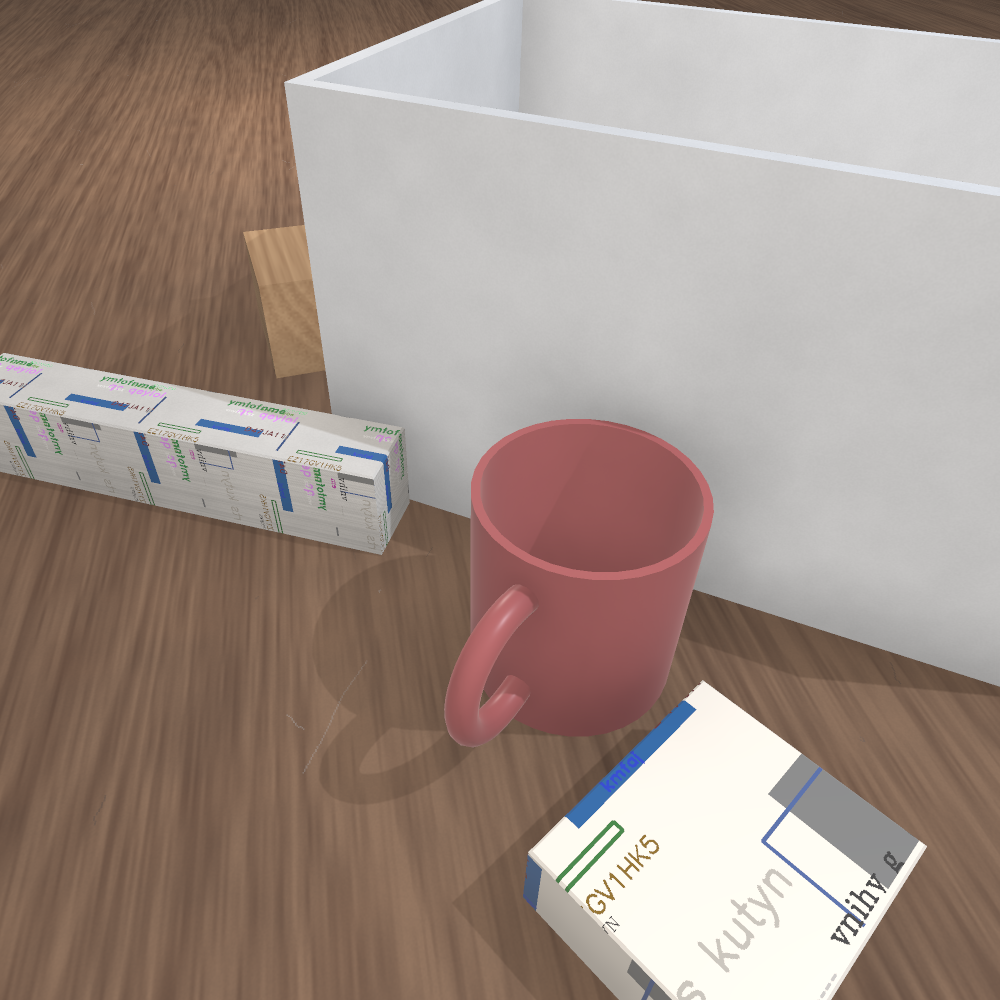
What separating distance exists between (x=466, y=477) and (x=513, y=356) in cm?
6.8

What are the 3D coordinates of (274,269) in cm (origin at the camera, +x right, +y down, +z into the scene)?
(-11.8, -12.0, 40.8)

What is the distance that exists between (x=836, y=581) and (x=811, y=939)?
134 mm

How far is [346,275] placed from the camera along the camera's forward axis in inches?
11.62

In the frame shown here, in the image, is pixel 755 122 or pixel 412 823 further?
pixel 755 122

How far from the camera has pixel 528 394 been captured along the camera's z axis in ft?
0.969

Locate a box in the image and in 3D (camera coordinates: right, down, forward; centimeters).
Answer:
(718, 865), at (5.8, 9.7, 20.9)

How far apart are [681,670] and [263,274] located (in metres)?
0.284

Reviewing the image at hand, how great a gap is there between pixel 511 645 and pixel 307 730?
0.080 meters

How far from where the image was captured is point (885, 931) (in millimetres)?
227

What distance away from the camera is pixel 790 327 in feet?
0.785

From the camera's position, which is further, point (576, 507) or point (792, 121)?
point (792, 121)

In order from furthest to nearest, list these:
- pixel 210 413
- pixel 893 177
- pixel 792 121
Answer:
pixel 792 121 → pixel 210 413 → pixel 893 177

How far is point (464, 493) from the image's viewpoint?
34.3 centimetres

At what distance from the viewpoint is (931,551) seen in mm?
268

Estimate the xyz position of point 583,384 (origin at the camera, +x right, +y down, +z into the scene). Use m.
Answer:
(0.030, -0.042, 0.283)

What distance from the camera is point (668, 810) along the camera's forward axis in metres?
0.220

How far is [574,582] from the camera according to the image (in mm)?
219
